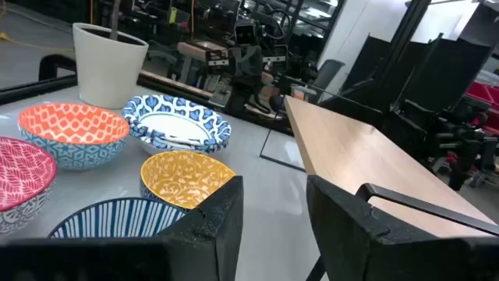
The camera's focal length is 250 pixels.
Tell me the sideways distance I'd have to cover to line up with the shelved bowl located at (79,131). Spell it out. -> Left by twenty-six centimetres.
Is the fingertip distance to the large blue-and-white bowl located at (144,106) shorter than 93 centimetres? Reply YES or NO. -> YES.
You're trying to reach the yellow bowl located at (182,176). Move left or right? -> Left.
